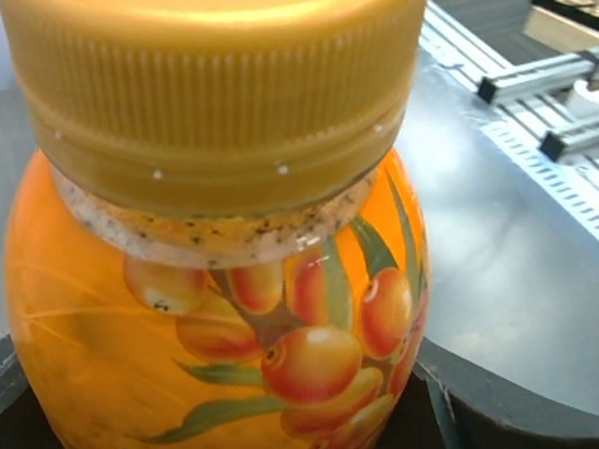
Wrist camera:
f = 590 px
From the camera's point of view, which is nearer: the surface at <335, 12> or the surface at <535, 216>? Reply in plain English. Looks like the surface at <335, 12>.
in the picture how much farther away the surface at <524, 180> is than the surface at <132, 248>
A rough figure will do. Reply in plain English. Estimated 60 cm.
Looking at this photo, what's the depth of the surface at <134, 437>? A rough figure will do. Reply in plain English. Around 8 cm.
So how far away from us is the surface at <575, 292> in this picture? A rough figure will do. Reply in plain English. I'd estimate 57 cm.
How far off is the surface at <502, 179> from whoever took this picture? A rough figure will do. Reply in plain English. I'd say 66 cm.
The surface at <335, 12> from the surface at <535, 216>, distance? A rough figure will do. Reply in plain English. About 62 cm, straight-line.
